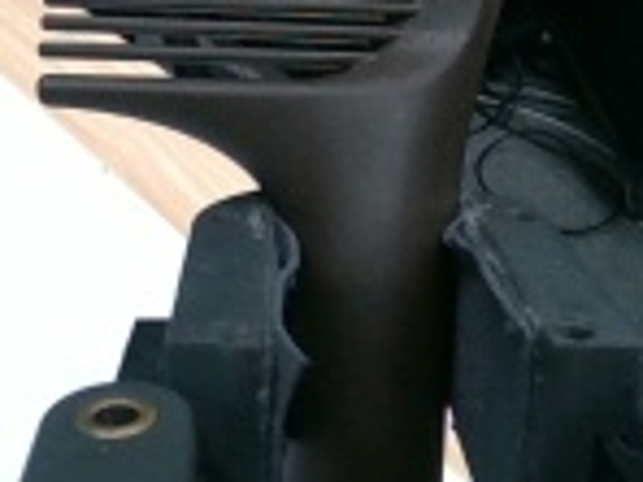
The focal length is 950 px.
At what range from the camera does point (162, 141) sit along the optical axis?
0.422m

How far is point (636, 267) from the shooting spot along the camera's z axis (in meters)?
1.589

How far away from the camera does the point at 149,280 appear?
13.73 inches

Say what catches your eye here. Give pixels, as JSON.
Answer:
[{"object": "comb", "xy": [388, 236]}]

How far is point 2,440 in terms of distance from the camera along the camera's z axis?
28.0 cm

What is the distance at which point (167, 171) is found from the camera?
405mm

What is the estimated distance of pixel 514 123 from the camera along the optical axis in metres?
1.852

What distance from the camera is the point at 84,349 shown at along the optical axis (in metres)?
0.315

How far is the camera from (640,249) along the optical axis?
1628 millimetres
